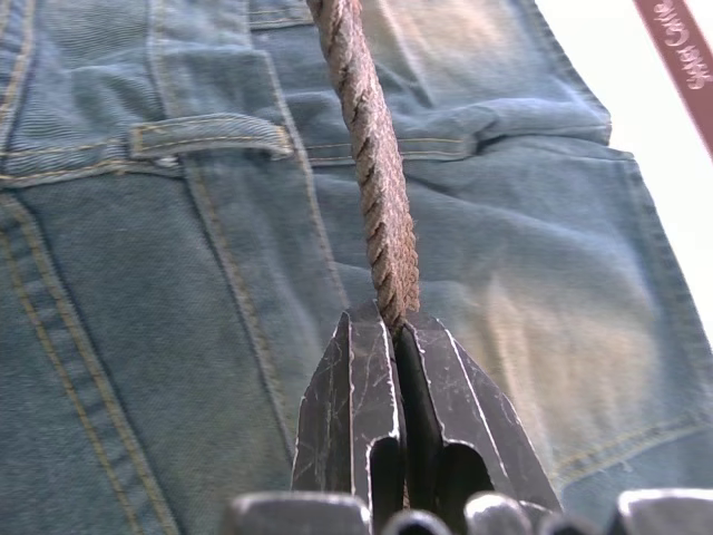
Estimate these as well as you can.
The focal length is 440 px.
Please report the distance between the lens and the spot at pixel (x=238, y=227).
approx. 15.6 cm
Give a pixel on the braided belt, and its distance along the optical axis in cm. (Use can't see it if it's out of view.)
(x=374, y=167), 8.8 cm
